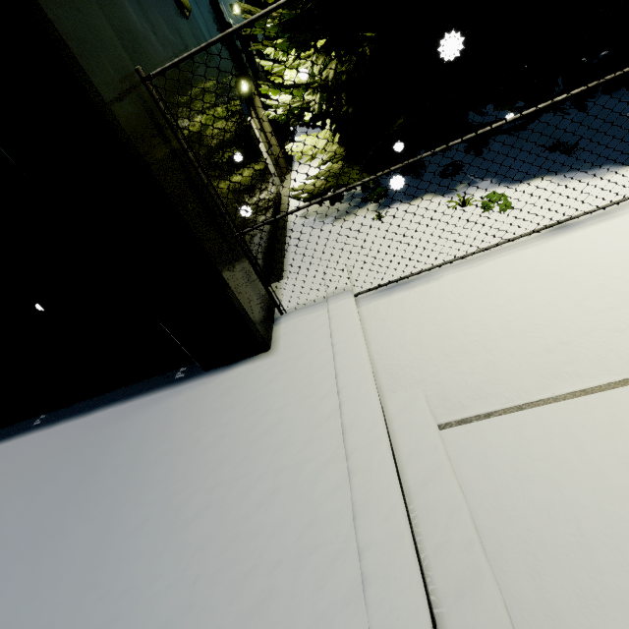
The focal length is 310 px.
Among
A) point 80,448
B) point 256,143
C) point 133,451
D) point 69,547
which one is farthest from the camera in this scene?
point 256,143

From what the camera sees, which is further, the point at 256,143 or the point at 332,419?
the point at 256,143

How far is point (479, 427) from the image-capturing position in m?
2.58

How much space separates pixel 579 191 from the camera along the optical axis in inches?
167

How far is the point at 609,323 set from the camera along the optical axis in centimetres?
272

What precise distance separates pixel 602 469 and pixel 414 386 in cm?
137

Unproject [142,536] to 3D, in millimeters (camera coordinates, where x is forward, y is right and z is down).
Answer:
(2705, -1484, 1906)

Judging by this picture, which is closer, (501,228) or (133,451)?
(133,451)

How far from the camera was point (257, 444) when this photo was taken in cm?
296

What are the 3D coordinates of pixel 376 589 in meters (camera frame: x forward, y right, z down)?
(1.85, 0.37, 1.61)

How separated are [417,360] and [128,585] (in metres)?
3.04

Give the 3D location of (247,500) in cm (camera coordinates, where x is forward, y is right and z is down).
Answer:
(258, -55, 153)

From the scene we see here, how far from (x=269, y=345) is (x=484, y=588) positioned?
9.44 feet

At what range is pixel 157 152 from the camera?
9.33 ft

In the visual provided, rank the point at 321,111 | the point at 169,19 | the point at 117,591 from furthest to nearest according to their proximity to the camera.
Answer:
the point at 321,111 > the point at 169,19 > the point at 117,591

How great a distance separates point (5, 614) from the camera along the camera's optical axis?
263 cm

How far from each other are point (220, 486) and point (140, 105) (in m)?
3.46

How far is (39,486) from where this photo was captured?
365 cm

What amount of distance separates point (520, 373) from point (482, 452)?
2.65ft

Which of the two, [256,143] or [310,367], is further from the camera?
[256,143]

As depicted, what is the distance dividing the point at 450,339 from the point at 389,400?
2.95 feet

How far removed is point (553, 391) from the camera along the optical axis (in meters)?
2.60

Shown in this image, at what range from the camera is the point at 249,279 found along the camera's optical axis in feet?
13.1
